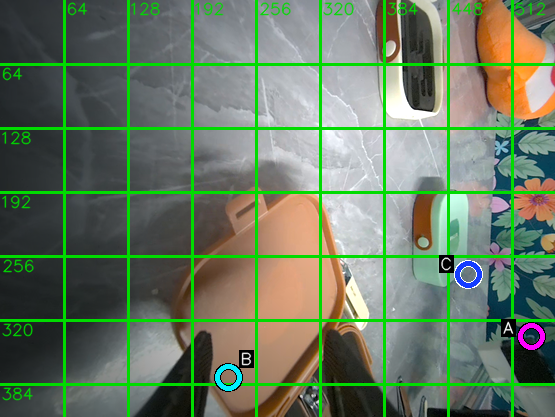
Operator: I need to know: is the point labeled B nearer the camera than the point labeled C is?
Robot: Yes.
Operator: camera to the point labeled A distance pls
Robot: 0.544 m.
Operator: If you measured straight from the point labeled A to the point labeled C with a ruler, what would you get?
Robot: 0.287 m.
